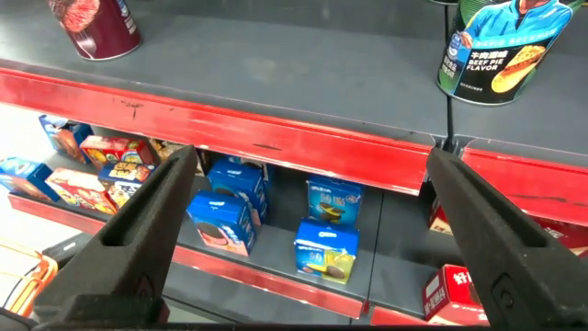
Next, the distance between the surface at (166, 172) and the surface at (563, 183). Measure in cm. 24.8 cm
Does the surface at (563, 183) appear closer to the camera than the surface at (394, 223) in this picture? yes
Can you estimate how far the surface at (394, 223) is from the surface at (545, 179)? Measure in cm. 45.3 cm
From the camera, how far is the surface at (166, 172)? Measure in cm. 10.2 cm
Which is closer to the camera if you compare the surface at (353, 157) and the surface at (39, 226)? the surface at (353, 157)
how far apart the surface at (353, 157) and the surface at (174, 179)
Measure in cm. 16.6 cm
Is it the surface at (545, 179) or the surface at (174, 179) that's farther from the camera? the surface at (545, 179)
